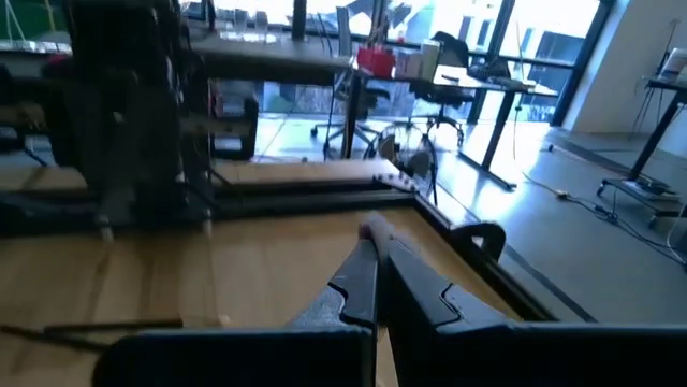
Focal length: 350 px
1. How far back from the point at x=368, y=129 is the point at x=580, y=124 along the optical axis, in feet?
5.2 ft
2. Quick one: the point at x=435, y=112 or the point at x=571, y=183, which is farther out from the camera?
the point at x=435, y=112
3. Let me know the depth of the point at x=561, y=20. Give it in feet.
13.3 ft
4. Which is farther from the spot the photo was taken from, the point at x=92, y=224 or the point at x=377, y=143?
the point at x=377, y=143
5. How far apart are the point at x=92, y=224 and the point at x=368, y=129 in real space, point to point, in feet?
8.7 ft
